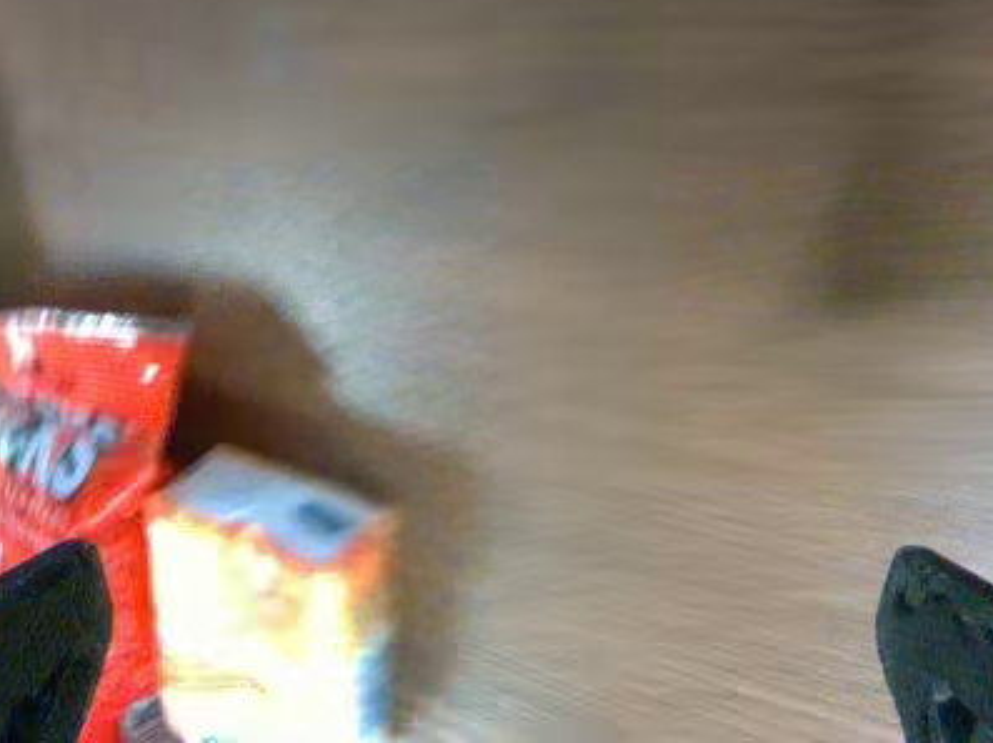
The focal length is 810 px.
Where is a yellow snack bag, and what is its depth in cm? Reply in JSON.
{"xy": [266, 541], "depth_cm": 16.6}
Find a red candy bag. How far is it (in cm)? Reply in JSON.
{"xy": [73, 368], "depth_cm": 20.1}
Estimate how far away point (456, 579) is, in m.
0.180
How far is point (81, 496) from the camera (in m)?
0.193
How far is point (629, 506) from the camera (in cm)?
15.3
